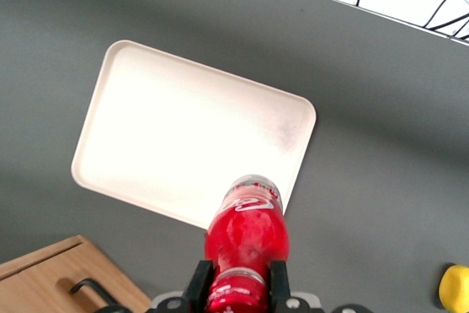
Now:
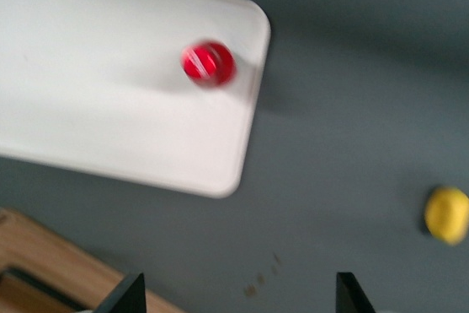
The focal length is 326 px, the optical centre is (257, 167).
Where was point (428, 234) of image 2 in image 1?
[441, 308]
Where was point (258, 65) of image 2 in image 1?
[303, 144]
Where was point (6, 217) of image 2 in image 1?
[82, 242]
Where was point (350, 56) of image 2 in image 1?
[377, 146]
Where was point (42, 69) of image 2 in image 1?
[139, 129]
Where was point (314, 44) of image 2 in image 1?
[349, 133]
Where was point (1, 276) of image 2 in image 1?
[79, 287]
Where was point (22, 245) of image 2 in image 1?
[91, 266]
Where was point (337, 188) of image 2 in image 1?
[360, 253]
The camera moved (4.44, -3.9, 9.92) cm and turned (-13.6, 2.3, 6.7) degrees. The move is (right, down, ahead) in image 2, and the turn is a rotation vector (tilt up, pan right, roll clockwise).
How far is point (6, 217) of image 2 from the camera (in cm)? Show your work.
Same point in image 1: (82, 242)
Lens distortion: small
With the camera's turn undone = (82, 242) rotated by (13.6, -2.3, -6.7) degrees = (76, 185)
Parallax in x = 76 - 6 = 70 px
Pixels from centre = 76 - 257 = -181 px
Depth = (focal length * move right - pixels from centre * move ahead) / parallax = (326 * 4.44 - (-181) * 9.92) / 70 = (1447.44 - (-1795.52)) / 70 = 3242.96 / 70 = 46.3 cm
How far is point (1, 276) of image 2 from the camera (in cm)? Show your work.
Same point in image 1: (79, 287)
Lens distortion: small
With the camera's turn undone = (79, 287) rotated by (13.6, -2.3, -6.7) degrees = (84, 226)
Parallax in x = 84 - 1 = 83 px
Pixels from centre = 84 - 257 = -173 px
Depth = (focal length * move right - pixels from centre * move ahead) / parallax = (326 * 4.44 - (-173) * 9.92) / 83 = (1447.44 - (-1716.16)) / 83 = 3163.6 / 83 = 38.1 cm
